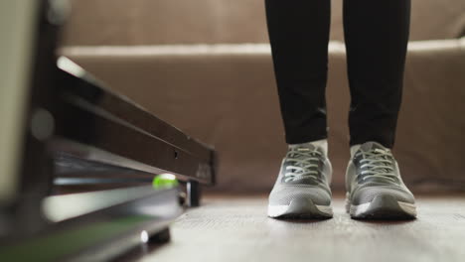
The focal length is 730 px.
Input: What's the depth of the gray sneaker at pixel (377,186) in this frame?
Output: about 103.8cm
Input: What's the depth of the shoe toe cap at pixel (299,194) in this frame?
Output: about 103.0cm
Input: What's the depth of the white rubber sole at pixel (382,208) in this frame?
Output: about 100.9cm
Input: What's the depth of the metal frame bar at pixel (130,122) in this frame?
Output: about 85.2cm
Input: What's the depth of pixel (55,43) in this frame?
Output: about 63.3cm
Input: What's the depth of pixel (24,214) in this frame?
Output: about 61.0cm
